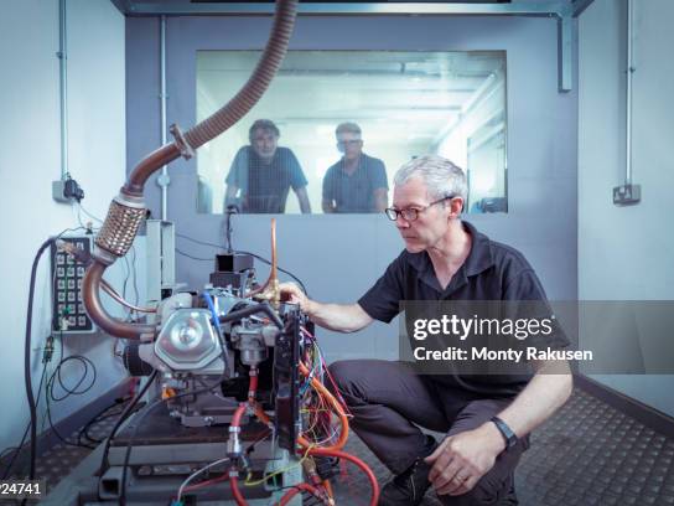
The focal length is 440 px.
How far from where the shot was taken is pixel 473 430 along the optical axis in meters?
1.04

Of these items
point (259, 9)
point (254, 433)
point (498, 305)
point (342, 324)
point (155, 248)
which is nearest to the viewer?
point (254, 433)

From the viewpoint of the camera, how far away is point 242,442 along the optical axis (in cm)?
100

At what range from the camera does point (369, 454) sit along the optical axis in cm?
174

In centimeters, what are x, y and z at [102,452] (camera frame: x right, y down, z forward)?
(-67, 57, 124)

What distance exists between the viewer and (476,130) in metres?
2.75

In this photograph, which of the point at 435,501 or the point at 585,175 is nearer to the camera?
the point at 435,501

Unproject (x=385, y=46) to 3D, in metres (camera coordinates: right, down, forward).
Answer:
(0.30, -1.25, 2.68)

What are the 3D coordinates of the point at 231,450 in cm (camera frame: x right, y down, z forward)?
(-20, 37, 83)

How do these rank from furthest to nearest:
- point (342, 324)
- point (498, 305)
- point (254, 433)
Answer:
point (342, 324) → point (498, 305) → point (254, 433)

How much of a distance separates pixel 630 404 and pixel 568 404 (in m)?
0.27

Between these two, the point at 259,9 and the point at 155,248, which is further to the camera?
the point at 259,9

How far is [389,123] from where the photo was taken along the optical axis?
2.73 meters

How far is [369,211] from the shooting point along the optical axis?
2.71 m

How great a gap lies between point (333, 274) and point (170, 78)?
1542 mm

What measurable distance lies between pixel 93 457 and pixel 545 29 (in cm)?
309

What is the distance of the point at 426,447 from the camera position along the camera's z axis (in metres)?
1.38

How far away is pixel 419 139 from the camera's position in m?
2.74

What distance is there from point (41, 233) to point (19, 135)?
393 mm

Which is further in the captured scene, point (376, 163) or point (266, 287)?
point (376, 163)

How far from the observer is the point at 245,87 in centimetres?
73

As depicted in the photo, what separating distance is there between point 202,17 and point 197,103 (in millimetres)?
508

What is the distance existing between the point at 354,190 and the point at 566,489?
1.82 metres
